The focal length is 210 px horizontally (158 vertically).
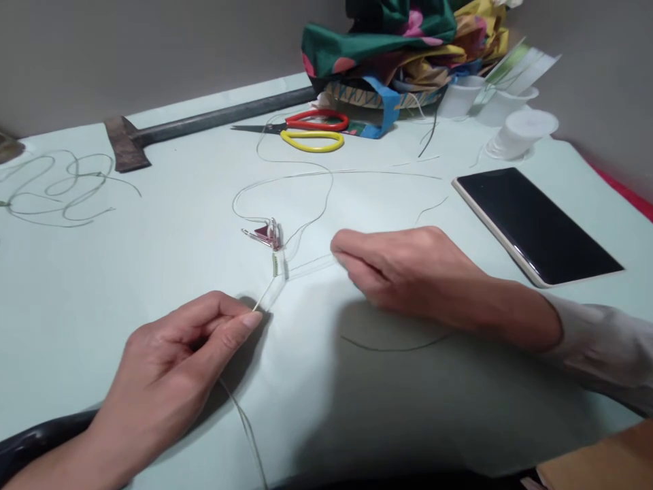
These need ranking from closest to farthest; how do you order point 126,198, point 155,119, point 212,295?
point 212,295, point 126,198, point 155,119

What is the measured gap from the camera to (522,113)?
22.8 cm

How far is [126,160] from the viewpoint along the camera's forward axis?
0.271m

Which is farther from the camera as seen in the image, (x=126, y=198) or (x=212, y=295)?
(x=126, y=198)

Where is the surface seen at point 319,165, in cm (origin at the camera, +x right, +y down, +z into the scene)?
(-0.8, -13.1, 26.6)

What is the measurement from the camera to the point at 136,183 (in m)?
0.265

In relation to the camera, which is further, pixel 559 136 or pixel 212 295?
pixel 559 136

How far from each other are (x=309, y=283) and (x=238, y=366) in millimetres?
102

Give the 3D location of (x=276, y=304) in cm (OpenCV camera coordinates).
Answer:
(-4.5, 7.1, 19.3)

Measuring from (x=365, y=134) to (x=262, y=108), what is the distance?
15.8 centimetres

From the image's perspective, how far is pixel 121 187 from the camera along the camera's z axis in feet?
0.863

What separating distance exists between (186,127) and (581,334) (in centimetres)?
46.8

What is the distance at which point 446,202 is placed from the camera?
9.29 inches

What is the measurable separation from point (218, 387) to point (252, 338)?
0.048 meters

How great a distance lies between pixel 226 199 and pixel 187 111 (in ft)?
0.668

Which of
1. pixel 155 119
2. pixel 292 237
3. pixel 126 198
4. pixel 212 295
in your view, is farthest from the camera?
pixel 155 119

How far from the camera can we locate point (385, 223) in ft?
0.738

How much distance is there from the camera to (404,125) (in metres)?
0.294

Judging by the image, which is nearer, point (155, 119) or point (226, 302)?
point (226, 302)

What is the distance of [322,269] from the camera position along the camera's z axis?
0.673ft

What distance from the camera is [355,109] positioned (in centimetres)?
31.9

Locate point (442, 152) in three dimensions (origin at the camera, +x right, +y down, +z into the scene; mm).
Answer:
(146, -152, 270)

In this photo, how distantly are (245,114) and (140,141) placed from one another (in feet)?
0.487
